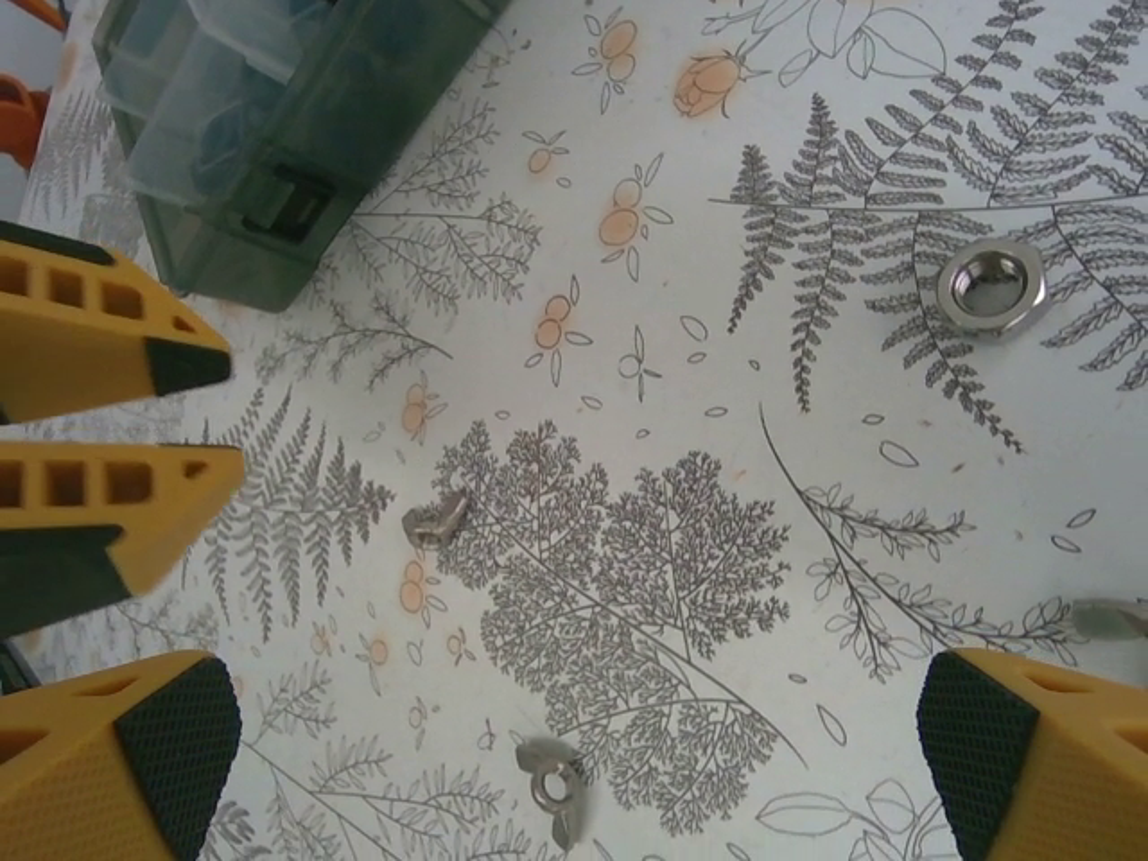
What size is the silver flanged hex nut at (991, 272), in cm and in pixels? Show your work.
True size ~ 1.9 cm
Edges: (991, 239), (991, 334)
Size in pixels = 334 - 239 = 95 px
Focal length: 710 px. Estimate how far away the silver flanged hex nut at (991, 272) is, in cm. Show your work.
Distance from the camera = focal length * true size / size in pixels = 710 * 1.9 / 95 = 14.2 cm
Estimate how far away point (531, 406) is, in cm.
21.2
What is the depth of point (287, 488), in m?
0.281
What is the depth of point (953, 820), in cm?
8.8
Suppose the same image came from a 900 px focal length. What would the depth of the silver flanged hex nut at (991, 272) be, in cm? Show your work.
Distance from the camera = focal length * true size / size in pixels = 900 * 1.9 / 95 = 18.0 cm
